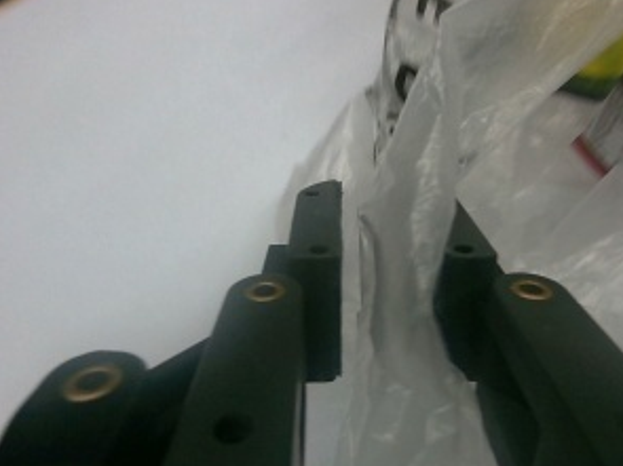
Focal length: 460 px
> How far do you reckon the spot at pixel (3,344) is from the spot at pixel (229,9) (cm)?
17.8 centimetres
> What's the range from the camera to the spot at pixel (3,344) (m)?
0.173 metres
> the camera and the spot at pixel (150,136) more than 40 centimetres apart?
no
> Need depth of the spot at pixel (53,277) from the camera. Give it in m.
0.181 metres
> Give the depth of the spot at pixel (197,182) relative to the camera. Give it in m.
0.186 metres
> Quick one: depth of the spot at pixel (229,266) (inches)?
6.5 inches
